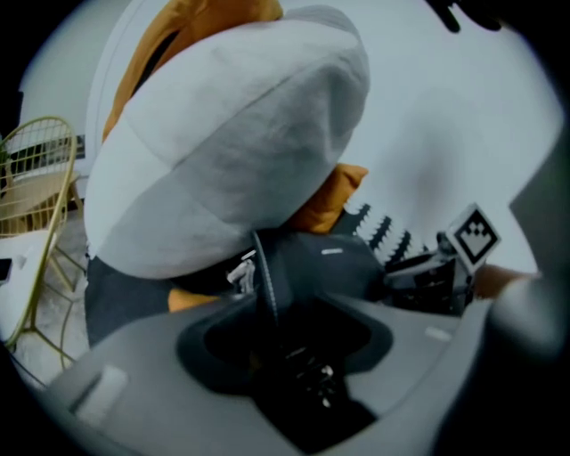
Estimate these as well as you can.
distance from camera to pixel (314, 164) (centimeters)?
Roughly 12.7 centimeters.
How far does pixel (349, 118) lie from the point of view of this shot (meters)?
About 0.103 meters.
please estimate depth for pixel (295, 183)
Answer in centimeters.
I'd estimate 13.5 centimeters.
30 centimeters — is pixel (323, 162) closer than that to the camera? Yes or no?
yes
